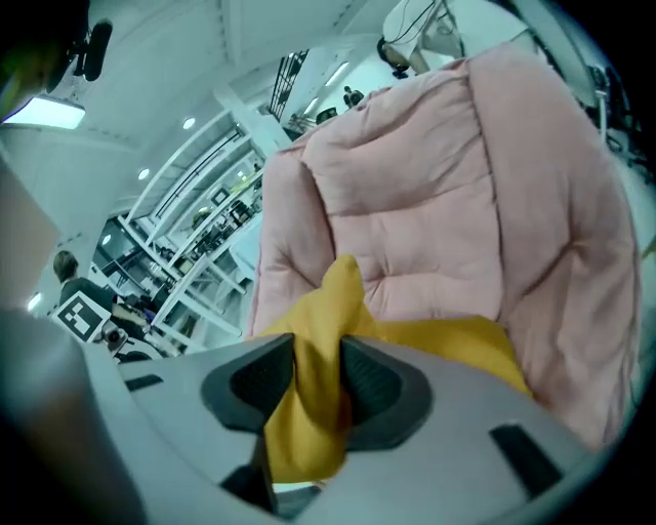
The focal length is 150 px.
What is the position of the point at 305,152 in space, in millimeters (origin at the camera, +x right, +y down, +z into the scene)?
(-36, -254, 314)

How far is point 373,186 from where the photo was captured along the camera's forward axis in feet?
0.89

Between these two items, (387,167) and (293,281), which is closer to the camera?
(387,167)

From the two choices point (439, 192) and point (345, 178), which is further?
point (345, 178)

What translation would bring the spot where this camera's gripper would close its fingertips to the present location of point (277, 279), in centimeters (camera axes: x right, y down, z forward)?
(-8.7, -1.6, 21.6)

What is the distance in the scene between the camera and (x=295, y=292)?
1.027 ft

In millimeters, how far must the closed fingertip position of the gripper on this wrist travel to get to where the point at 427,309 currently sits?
254

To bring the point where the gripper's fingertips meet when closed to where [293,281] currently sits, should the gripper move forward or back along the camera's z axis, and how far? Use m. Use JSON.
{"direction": "forward", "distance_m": 0.216}

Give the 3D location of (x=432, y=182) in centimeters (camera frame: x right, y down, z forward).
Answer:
(19.0, -13.8, 21.6)

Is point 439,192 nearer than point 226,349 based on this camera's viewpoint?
No

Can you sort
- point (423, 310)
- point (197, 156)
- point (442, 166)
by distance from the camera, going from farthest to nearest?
point (197, 156)
point (423, 310)
point (442, 166)

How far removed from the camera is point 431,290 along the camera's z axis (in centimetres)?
25.8

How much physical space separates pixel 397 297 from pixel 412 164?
25.2cm

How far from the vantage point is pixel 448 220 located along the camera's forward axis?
22.4 cm

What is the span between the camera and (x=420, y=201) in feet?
0.82

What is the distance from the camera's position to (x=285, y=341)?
3.88 inches

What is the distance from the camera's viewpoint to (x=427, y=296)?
258 mm

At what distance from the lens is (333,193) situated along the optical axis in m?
0.32

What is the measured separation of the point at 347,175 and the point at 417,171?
130 millimetres

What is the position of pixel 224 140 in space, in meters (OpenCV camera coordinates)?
(-1.292, -1.624, 1.561)

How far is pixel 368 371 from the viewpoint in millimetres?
76

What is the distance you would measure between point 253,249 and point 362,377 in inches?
46.62

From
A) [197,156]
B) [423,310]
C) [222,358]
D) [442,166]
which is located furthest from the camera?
[197,156]

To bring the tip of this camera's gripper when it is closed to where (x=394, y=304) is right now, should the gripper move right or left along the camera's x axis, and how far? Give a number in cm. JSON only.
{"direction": "right", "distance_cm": 15.6}

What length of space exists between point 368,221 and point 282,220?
187 mm

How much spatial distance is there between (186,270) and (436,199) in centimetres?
184.4

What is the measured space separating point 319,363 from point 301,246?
0.26 meters
